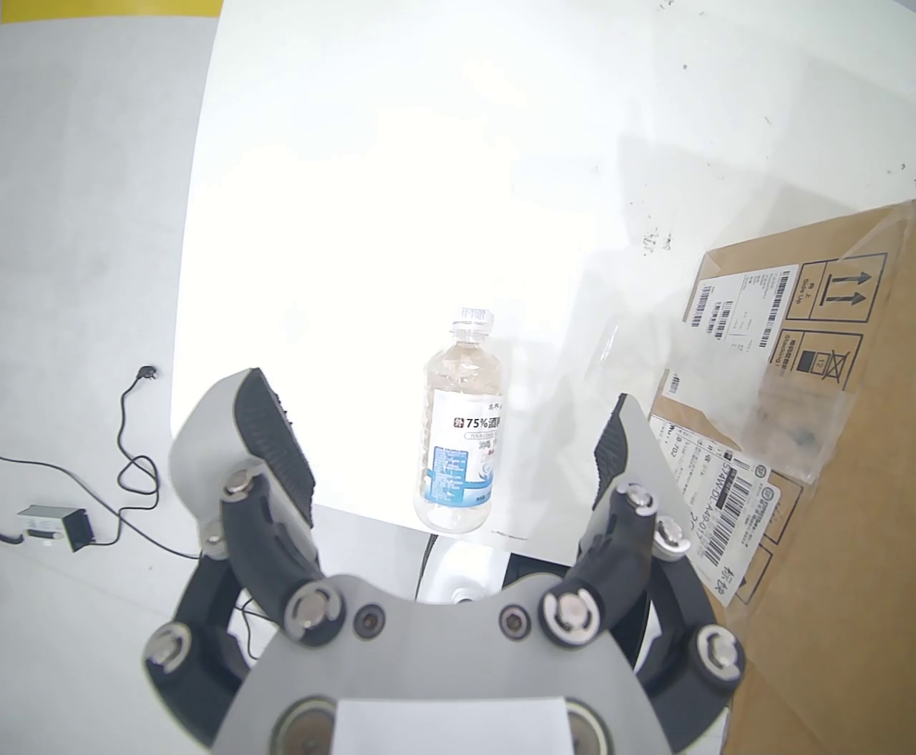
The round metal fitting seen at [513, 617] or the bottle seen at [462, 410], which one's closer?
The round metal fitting
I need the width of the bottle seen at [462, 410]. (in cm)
5.7 cm
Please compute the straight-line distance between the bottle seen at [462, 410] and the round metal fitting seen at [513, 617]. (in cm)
19.8 cm
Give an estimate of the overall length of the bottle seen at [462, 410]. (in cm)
17.8 cm
